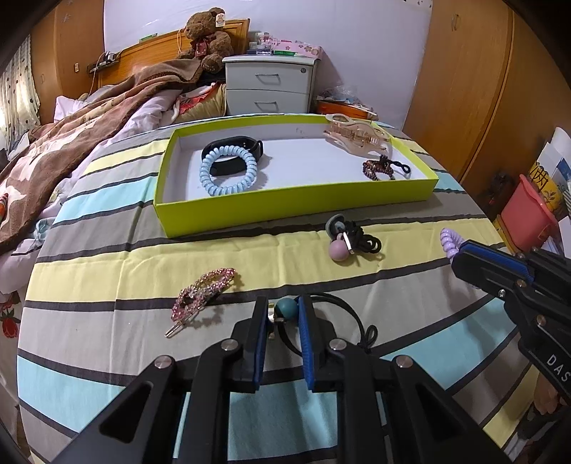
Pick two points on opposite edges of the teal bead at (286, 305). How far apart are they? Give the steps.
True span ~ 1.3 cm
Opposite edges: (281, 298), (295, 317)
Span in pixels = sqrt((295 - 281)**2 + (317 - 298)**2) = 24 px
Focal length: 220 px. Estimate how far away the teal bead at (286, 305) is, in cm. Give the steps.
Distance from the camera = focal length * true span / span in pixels = 220 * 1.3 / 24 = 11.9 cm
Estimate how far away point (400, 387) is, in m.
0.052
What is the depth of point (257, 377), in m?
0.068
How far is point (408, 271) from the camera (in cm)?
15.4
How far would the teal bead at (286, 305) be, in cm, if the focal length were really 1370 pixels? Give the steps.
Distance from the camera = focal length * true span / span in pixels = 1370 * 1.3 / 24 = 74.2 cm
